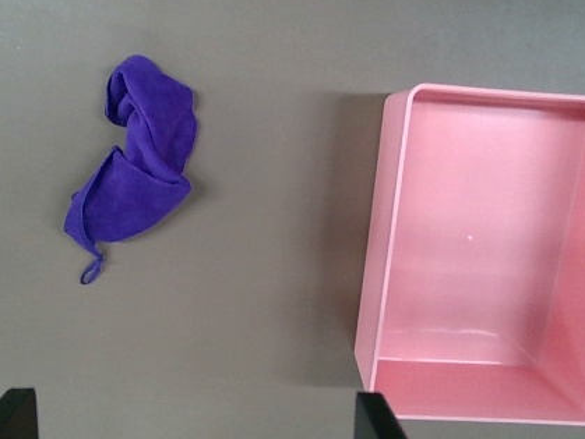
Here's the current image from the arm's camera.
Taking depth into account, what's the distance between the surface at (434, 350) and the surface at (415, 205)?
0.18 metres

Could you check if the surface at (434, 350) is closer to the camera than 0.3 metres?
No

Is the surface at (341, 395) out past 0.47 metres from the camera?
Yes

